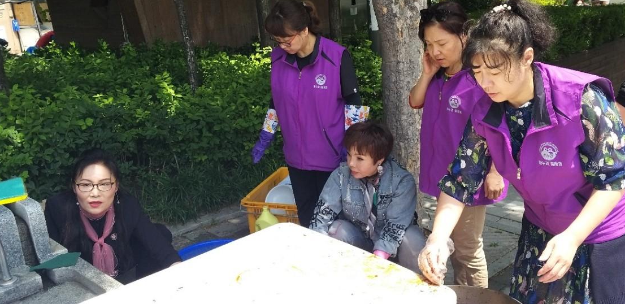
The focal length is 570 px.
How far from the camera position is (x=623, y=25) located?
404 inches

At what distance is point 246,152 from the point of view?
508cm

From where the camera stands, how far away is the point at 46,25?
2706cm

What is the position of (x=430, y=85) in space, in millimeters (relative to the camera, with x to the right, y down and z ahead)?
(571, -321, 2758)

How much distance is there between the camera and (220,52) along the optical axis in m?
7.23

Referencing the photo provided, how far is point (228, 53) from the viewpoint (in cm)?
794

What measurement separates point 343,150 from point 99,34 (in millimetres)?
7626

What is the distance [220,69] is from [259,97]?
3.98 ft

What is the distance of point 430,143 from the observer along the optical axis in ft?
9.19

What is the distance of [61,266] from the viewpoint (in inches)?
91.7

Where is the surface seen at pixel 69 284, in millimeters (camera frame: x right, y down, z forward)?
(-1025, 560, 2470)

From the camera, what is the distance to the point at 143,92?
5.28 metres

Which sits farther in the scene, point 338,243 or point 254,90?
point 254,90

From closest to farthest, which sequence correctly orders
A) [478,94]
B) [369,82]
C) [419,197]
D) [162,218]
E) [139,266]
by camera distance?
[478,94] → [139,266] → [419,197] → [162,218] → [369,82]

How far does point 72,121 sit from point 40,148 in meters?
0.28

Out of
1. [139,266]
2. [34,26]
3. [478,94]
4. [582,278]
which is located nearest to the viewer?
[582,278]

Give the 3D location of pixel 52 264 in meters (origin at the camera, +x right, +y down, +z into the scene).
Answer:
(-1.01, 0.44, 2.27)

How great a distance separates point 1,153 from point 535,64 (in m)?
3.49

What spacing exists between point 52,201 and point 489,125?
6.90 ft

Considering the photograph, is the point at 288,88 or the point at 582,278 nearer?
the point at 582,278

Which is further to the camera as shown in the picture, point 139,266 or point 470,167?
point 139,266

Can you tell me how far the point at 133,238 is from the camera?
9.91 feet

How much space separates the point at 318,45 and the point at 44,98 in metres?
3.40
